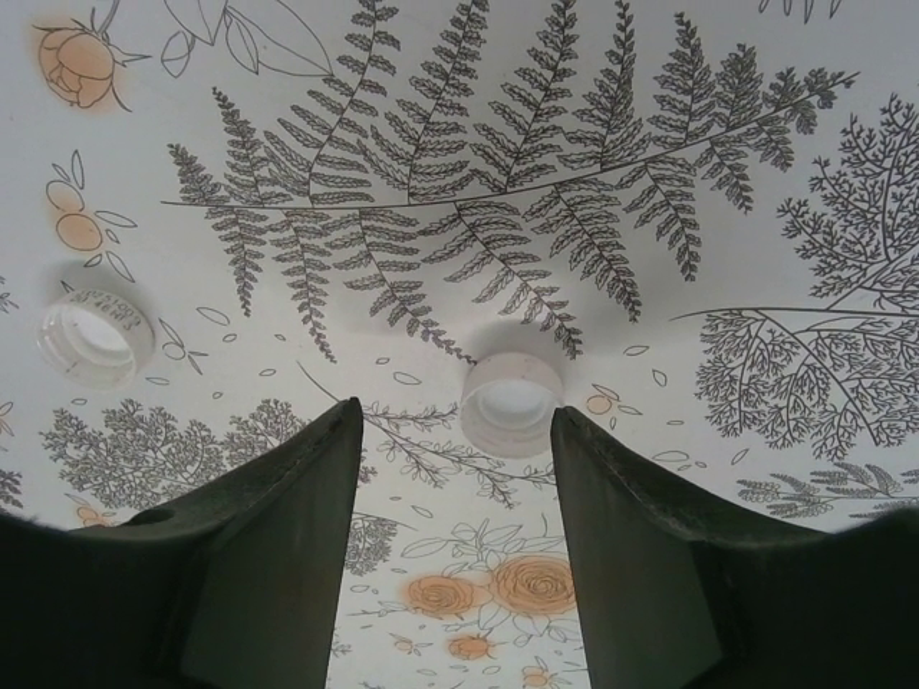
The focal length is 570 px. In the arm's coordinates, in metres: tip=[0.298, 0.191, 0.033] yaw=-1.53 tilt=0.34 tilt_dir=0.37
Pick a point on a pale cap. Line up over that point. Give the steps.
Pale cap: pixel (511, 399)
Spot straight below the gripper: (463, 374)
Error right in the image ≈ 0.015 m
Error up in the image ≈ -0.008 m
Image right, in the arm's axes = (cos(yaw), sin(yaw)) = (cos(-1.53), sin(-1.53)) = (0.041, -0.999)
Image up, in the arm's axes = (-sin(yaw), cos(yaw)) = (0.999, 0.041)
Move = error right * image right + error up * image up = 0.015 * (0.041, -0.999) + (-0.008) * (0.999, 0.041) = (-0.007, -0.015) m
Target = tip + move = (0.298, 0.191) + (-0.007, -0.015) = (0.291, 0.176) m
Distance to move = sqrt((-0.007)^2 + (-0.015)^2) = 0.017 m
Lined up to begin with (within 0.02 m)? 0.017 < 0.02, so yes
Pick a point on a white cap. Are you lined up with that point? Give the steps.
White cap: pixel (98, 336)
Spot straight below the gripper: (463, 374)
Error right in the image ≈ -0.113 m
Error up in the image ≈ 0.006 m
Image right, in the arm's axes = (cos(yaw), sin(yaw)) = (cos(-1.53), sin(-1.53)) = (0.041, -0.999)
Image up, in the arm's axes = (-sin(yaw), cos(yaw)) = (0.999, 0.041)
Move = error right * image right + error up * image up = -0.113 * (0.041, -0.999) + 0.006 * (0.999, 0.041) = (0.001, 0.113) m
Target = tip + move = (0.298, 0.191) + (0.001, 0.113) = (0.299, 0.304) m
Distance to move = sqrt(0.001^2 + 0.113^2) = 0.113 m
Lined up (within 0.02 m)? 0.113 >= 0.02, so no
